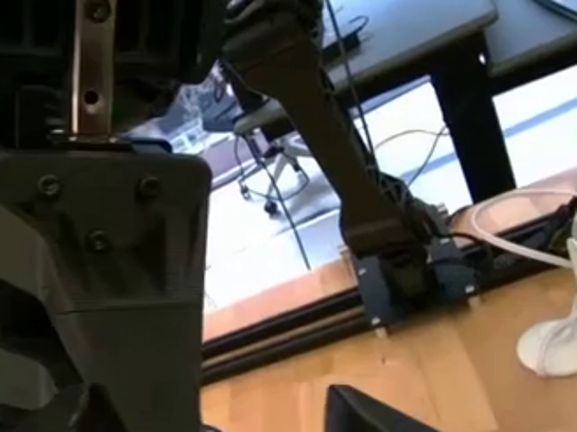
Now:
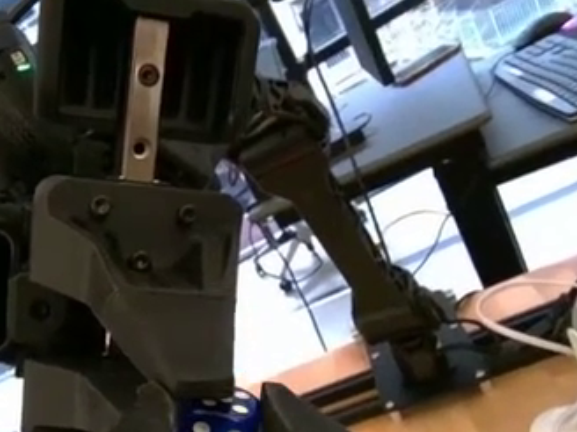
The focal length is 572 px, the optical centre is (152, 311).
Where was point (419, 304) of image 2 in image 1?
[411, 217]
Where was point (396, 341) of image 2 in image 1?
[385, 256]
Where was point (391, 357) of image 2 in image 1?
[379, 272]
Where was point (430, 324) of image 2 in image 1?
[420, 238]
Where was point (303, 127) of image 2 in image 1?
moved
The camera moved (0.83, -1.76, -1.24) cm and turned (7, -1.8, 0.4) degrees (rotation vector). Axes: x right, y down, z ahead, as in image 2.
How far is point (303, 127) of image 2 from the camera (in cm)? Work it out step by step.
Same point in image 1: it moved, so can't triangulate
Depth ≈ 46.9 cm
